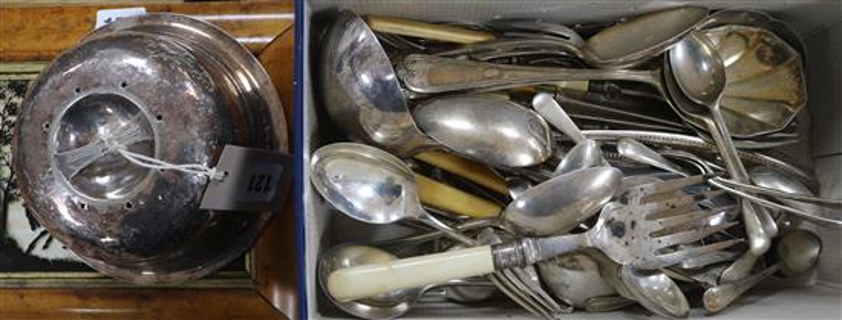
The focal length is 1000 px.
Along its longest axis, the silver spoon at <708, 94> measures 5.4 in.
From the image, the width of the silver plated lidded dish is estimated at 6.2 in.
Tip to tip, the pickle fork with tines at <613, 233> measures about 9.2 in.
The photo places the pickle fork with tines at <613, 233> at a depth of 22.3 in.
